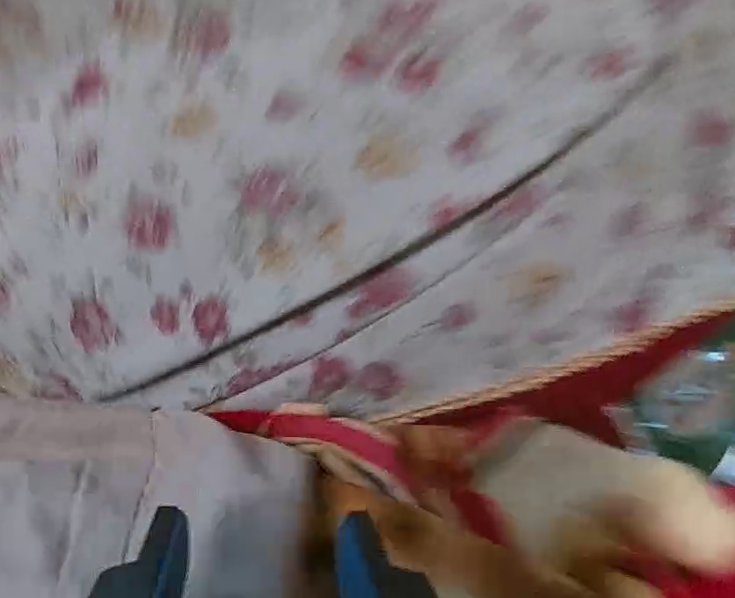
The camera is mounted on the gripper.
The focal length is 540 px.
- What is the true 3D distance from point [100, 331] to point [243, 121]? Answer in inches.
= 5.2
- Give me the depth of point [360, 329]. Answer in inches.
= 10.5
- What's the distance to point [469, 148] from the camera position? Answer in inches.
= 10.3
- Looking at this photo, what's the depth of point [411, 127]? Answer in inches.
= 10.3
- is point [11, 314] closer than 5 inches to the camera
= No.
